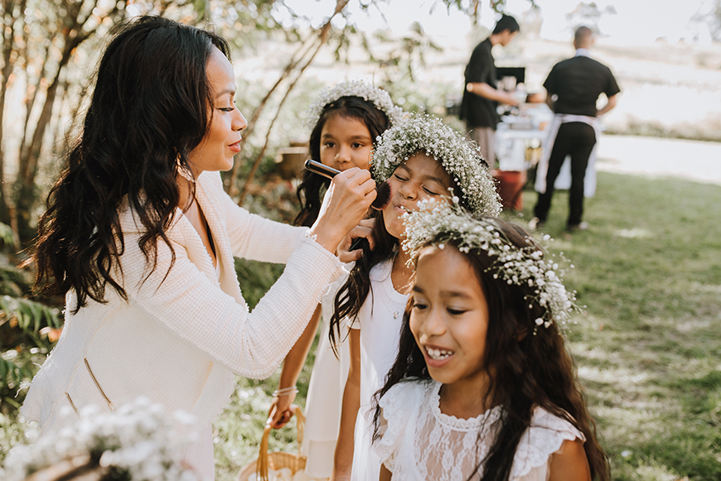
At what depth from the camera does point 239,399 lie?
10.4 feet

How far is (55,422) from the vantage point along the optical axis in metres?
1.45

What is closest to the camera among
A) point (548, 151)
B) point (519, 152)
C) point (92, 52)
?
point (92, 52)

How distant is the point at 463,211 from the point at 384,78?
336 cm

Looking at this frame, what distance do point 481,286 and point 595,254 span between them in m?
4.95

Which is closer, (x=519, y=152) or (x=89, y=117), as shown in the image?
(x=89, y=117)

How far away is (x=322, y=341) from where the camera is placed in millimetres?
2338

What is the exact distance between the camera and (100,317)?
58.0 inches

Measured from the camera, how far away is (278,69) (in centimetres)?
1038

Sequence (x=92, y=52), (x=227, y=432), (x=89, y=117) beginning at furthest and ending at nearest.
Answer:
1. (x=227, y=432)
2. (x=92, y=52)
3. (x=89, y=117)

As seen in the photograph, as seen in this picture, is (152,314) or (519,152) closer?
(152,314)

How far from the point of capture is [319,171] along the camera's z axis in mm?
1698

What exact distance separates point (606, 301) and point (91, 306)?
4246mm

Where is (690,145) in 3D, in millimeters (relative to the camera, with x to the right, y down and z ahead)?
(9641, -2782, 15375)

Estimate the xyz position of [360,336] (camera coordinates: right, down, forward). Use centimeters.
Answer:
(0, 34, 186)

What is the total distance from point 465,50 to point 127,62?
20588 millimetres

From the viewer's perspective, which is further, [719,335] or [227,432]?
[719,335]

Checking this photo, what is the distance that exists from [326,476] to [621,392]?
6.70ft

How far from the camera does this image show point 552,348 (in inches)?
53.2

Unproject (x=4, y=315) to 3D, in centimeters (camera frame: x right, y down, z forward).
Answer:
(-242, 51, 357)

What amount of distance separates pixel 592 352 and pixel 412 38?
2.70 meters

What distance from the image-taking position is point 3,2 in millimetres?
4242

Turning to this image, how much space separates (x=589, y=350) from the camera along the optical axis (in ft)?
12.4
